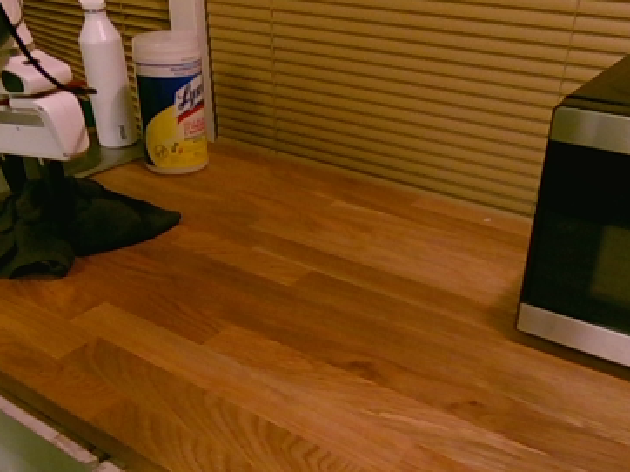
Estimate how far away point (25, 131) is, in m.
0.807
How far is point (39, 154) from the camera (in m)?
0.814
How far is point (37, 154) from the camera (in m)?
0.816
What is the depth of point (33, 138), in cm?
80.4
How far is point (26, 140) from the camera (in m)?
0.812
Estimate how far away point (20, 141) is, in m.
0.821
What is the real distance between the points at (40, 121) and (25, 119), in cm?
2.7
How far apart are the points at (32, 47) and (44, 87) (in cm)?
7.1
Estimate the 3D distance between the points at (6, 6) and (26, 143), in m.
0.167
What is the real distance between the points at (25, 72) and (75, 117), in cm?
6.9
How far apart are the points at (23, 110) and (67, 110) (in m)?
0.057
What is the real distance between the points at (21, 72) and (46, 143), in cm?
8.2
